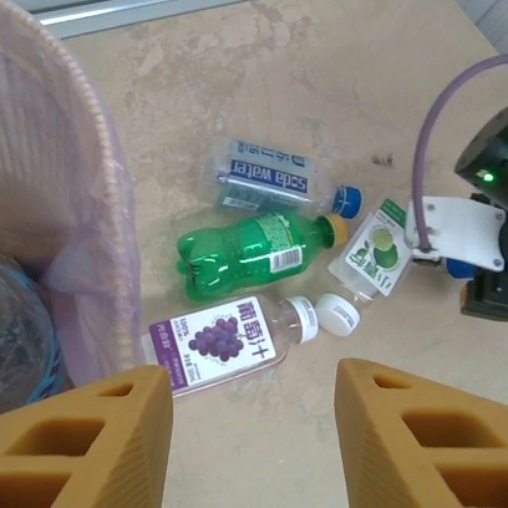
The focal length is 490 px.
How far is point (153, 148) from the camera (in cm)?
49.3
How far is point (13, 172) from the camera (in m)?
0.21
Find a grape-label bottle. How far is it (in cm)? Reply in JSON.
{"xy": [227, 338], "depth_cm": 38.7}
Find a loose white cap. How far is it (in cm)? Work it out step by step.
Location: (338, 314)
Opposite edges: (319, 298), (352, 331)
Apparent size = √((352 − 319)² + (331 − 298)²) = 47 px
True size ≈ 4.1 cm
Distance from the camera = focal length × true size / apparent size = 490 × 4.1 / 47 = 42.7 cm
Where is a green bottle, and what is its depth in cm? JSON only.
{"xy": [250, 253], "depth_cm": 40.9}
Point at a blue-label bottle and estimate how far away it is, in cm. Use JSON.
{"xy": [269, 174], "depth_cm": 44.9}
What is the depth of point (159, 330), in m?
0.38
